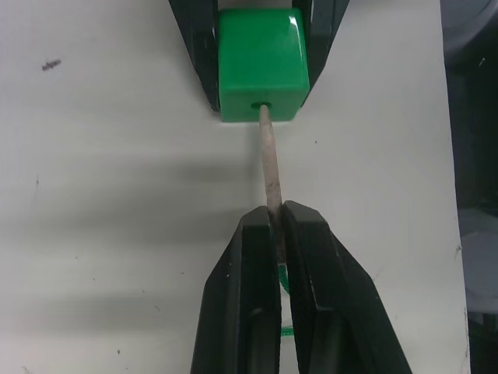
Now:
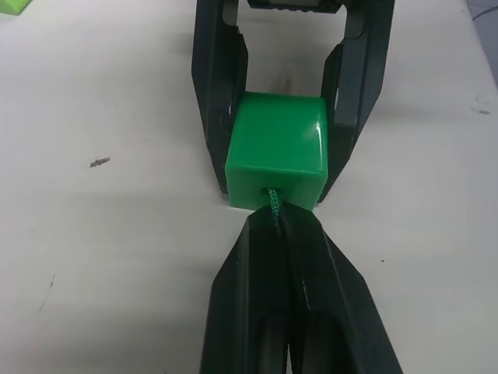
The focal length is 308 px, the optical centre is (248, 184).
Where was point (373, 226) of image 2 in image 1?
[315, 120]
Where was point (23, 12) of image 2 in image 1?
out of view
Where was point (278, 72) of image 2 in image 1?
out of view
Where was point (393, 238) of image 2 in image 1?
[331, 130]
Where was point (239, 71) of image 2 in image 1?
out of view
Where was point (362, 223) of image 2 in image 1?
[307, 118]
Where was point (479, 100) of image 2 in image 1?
out of view
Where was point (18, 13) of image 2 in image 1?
out of view
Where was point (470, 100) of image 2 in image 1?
out of view
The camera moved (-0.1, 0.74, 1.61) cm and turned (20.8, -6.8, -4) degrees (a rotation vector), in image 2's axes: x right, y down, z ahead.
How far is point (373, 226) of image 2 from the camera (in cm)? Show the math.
Match in image 1: (315, 120)
Lens distortion: small
Without the rotation = (315, 120) rotated by (-20.8, 6.8, 4) degrees = (355, 239)
Shift in x = 355 - 373 = -18 px
Pixels from centre = 355 - 248 = 107 px
Depth = (focal length * move right - pixels from centre * move ahead) / shift = (308 * (-0.1) - 107 * 1.61) / (-18) = (-30.8 - 172.27) / (-18) = -203.07 / (-18) = 11.3 cm
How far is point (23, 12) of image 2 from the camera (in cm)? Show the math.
Match in image 1: out of view, so can't triangulate
Depth ~ 16.7 cm
